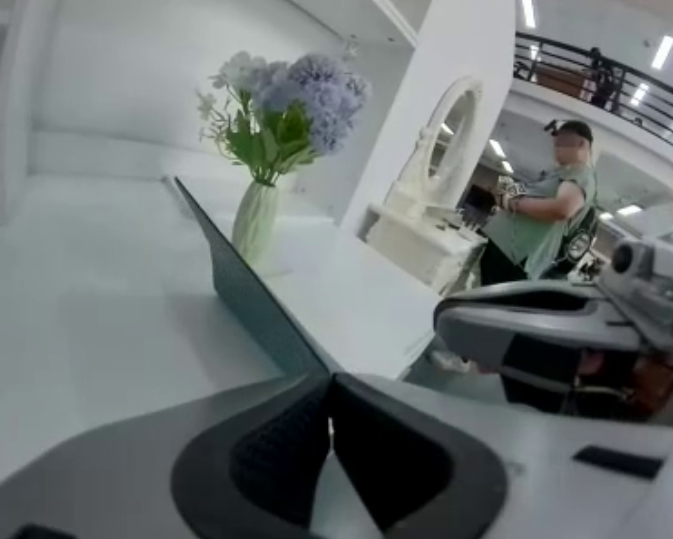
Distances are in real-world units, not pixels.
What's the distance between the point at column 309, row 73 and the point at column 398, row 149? roughly 42.4 inches
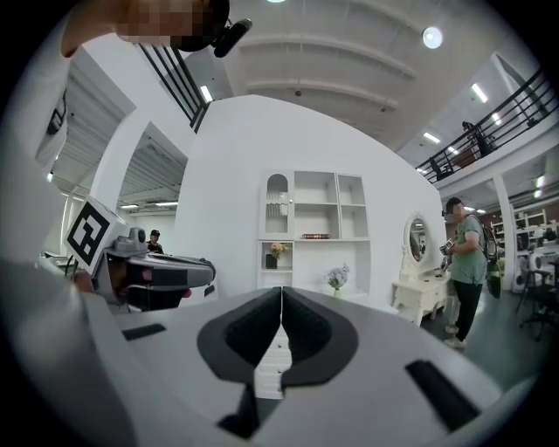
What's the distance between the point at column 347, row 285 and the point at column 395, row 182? roughly 60.2 inches
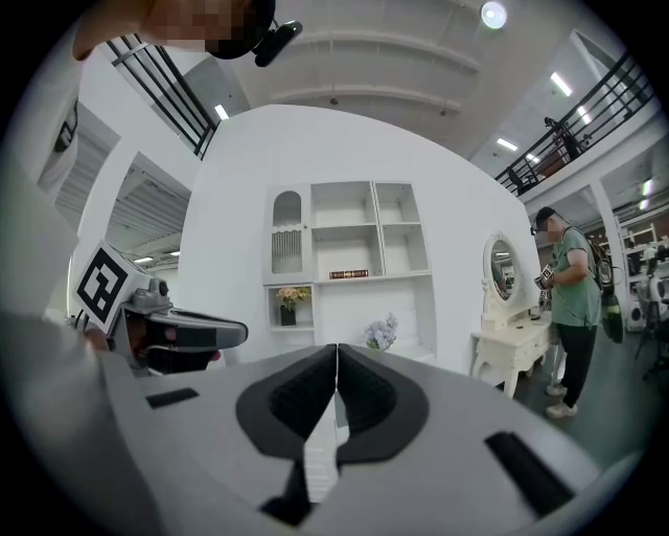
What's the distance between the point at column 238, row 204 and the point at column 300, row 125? roughly 45.2 inches
